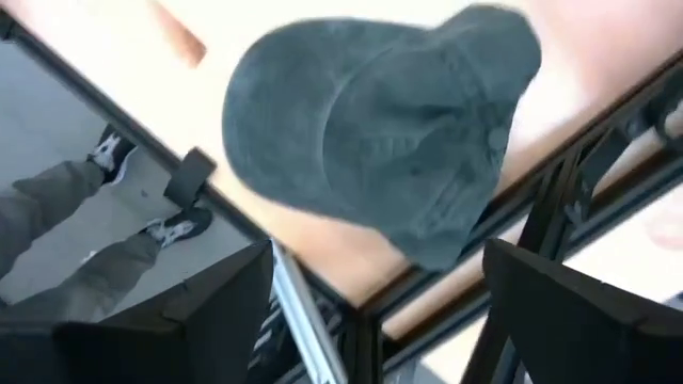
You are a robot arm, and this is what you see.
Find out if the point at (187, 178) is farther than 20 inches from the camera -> no
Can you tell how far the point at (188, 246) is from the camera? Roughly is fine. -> about 124 centimeters
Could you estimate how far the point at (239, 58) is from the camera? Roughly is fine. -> about 28 centimeters
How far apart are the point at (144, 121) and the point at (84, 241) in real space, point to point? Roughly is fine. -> about 140 centimeters
